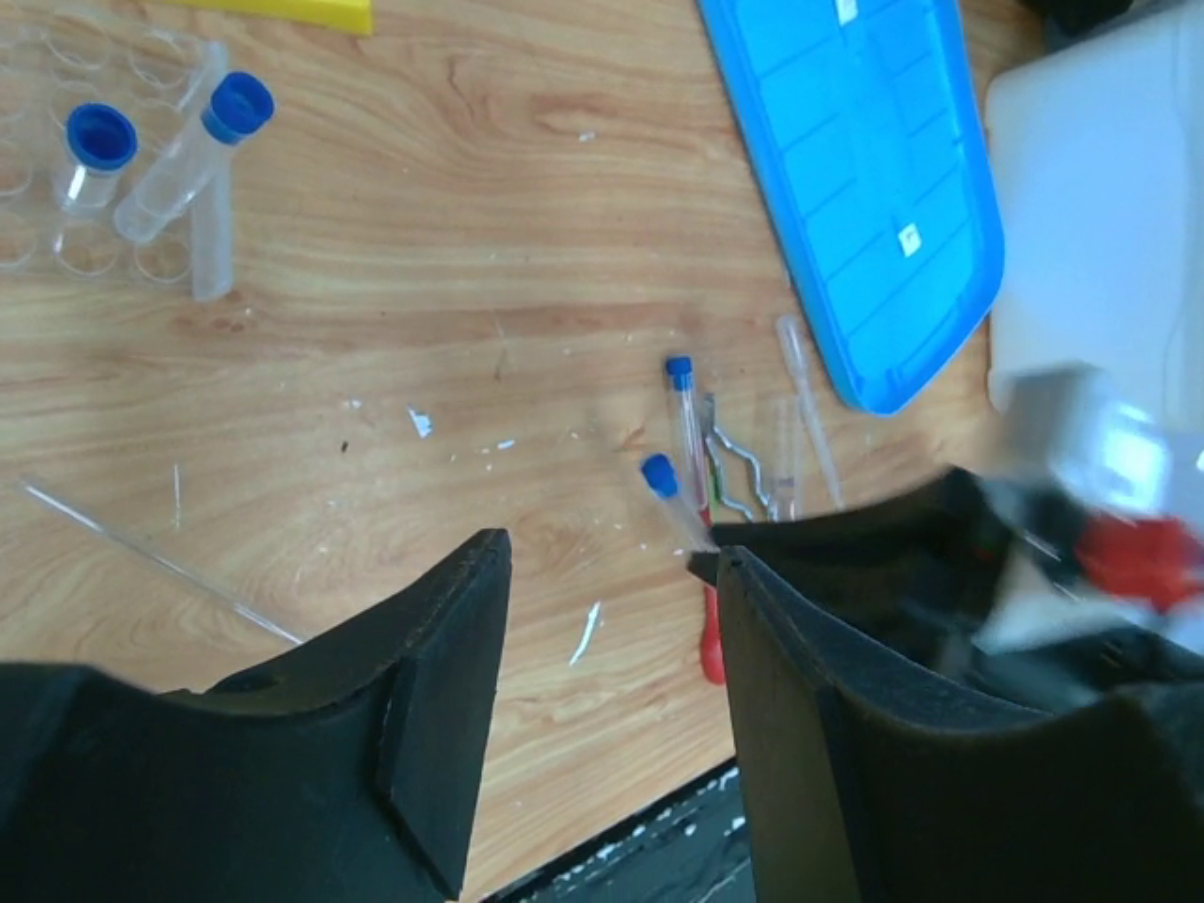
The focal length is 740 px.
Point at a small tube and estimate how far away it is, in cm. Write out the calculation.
Position in the image: (680, 367)
Edge pixels: (677, 356), (699, 510)
Size in pixels = √((699 − 677)² + (510 − 356)²) = 156 px
Actual size ≈ 8.7 cm
Depth = focal length × actual size / size in pixels = 740 × 8.7 / 156 = 41.3 cm
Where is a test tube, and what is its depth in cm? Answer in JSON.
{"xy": [239, 108], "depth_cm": 18.1}
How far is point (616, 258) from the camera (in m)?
0.36
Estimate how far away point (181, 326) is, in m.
0.25
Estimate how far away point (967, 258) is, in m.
0.57
